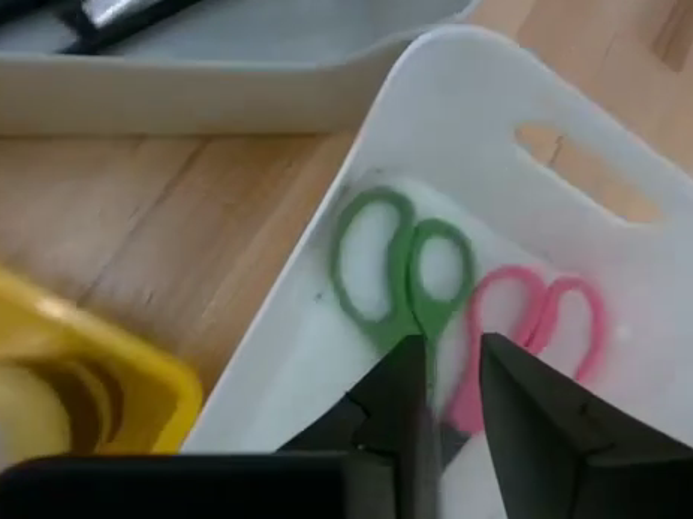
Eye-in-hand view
Query: If you had to point to where the white bin at (689, 278) isn't, would you point left or right of centre?
(a) left
(b) right
Result: (a) left
Query: If this picture were projected onto a translucent screen, which side would the white bin at (689, 278) be on for someone watching from behind it: right or left?
(a) left
(b) right
Result: (a) left
